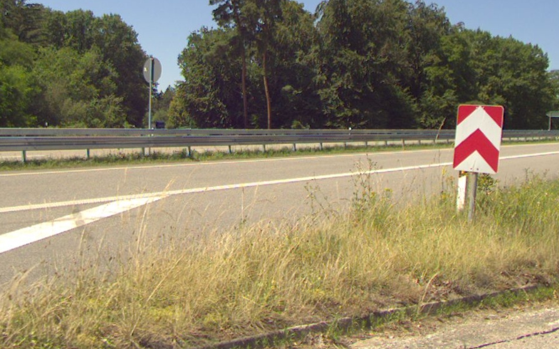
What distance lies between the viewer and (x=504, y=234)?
241 inches

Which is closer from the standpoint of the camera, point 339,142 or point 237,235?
point 237,235

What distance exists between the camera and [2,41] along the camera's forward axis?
63886 mm

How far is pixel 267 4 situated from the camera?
73.8 meters

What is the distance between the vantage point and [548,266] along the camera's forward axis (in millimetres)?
5941

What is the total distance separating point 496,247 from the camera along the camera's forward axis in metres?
5.93

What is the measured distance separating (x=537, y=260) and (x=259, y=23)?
72400mm

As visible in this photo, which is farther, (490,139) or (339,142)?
(339,142)

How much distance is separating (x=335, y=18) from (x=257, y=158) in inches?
2475

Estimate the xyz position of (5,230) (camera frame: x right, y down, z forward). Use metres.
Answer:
(-2.98, 0.59, 6.40)

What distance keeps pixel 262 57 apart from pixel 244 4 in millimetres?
6915

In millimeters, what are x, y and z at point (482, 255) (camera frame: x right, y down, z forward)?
(1685, 642, 5627)

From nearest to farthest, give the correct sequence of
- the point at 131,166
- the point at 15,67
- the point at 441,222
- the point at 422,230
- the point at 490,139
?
1. the point at 422,230
2. the point at 441,222
3. the point at 490,139
4. the point at 131,166
5. the point at 15,67

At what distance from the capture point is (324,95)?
260ft

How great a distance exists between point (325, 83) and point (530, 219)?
231 ft

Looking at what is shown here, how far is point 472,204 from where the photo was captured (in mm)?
5500

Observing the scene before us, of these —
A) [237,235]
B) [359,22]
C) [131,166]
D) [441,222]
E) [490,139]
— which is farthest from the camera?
[359,22]

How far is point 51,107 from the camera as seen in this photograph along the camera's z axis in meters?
69.2

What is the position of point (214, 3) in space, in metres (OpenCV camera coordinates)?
(-8.39, -21.02, 77.31)

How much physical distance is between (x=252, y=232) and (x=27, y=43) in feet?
230

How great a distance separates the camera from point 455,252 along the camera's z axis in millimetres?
5663

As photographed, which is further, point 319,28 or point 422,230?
point 319,28

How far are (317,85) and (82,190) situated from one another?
68180 millimetres
